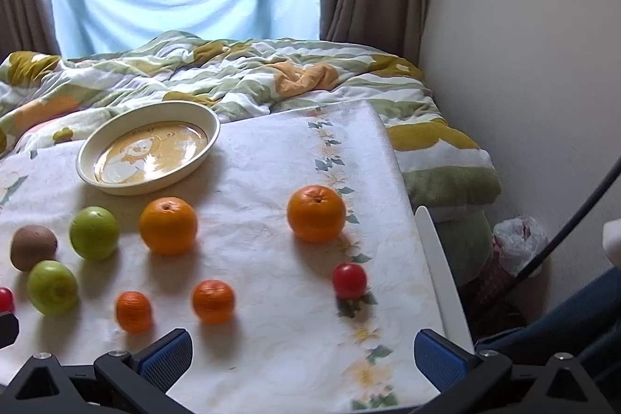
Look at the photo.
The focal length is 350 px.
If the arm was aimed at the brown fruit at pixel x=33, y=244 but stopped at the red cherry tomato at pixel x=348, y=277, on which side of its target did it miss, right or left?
Right

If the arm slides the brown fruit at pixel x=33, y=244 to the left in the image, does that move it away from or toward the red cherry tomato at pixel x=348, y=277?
Away from

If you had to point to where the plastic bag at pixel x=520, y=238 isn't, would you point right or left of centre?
Left

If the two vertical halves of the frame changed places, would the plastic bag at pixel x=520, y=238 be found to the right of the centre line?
No

